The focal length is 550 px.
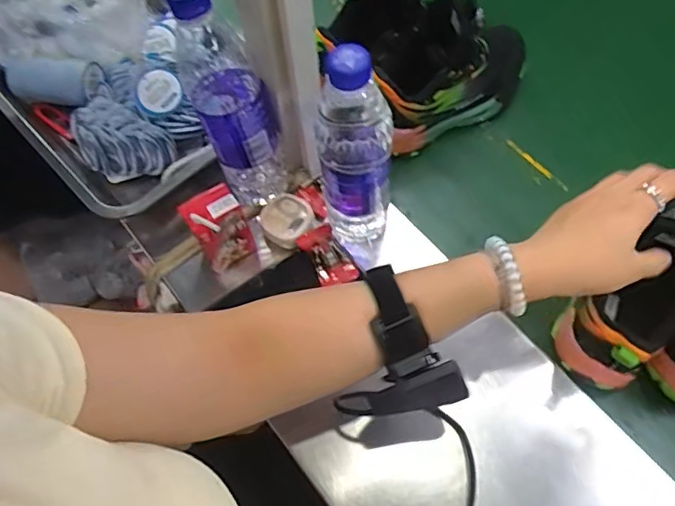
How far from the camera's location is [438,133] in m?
0.63

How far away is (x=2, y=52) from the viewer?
22.51 inches

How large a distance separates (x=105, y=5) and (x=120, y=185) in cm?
19.2

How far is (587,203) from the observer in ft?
1.31

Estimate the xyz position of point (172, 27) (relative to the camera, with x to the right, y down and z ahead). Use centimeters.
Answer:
(-17.7, -24.1, 58.6)

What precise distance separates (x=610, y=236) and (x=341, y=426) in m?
0.27

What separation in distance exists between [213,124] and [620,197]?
1.059 ft

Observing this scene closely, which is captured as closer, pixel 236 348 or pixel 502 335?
pixel 236 348

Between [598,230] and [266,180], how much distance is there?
1.030 ft

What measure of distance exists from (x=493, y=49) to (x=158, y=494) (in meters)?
0.55

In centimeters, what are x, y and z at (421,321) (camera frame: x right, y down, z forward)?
(5.8, 4.7, 37.8)

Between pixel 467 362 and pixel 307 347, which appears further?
pixel 467 362

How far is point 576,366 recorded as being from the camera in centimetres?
49.5

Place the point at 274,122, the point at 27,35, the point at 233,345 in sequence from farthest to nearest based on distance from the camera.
the point at 27,35 > the point at 274,122 > the point at 233,345

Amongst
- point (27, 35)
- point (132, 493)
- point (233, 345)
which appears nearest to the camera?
point (132, 493)

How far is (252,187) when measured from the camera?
0.56 meters

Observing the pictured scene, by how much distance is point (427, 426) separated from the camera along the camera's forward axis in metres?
0.48

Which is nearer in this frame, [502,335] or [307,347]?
[307,347]

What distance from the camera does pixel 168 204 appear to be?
0.58 meters

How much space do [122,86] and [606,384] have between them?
1.767ft

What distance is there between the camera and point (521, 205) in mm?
606

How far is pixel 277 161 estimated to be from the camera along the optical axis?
541mm

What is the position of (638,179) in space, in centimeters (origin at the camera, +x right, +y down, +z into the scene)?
(21.9, -5.4, 39.9)
